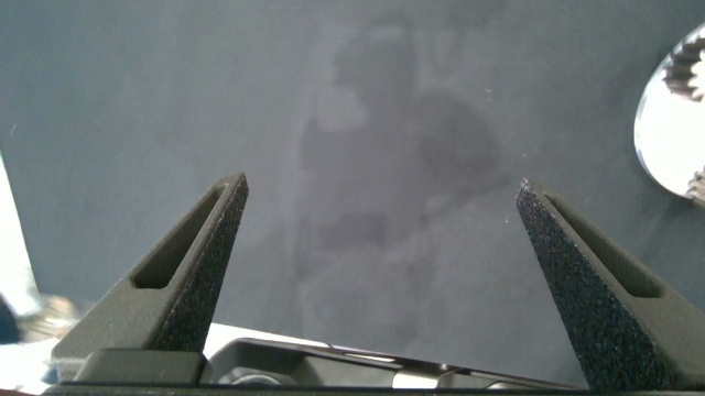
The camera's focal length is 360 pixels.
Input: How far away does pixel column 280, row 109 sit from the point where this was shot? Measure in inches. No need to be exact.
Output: around 11 in
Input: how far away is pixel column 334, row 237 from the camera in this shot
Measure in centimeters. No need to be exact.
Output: around 33 cm
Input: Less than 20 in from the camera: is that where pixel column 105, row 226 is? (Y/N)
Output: Y
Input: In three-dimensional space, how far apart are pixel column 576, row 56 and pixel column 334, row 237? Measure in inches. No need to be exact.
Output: around 9 in
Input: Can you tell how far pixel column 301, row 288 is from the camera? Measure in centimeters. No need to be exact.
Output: around 35 cm
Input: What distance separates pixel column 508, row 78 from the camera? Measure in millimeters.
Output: around 264 mm
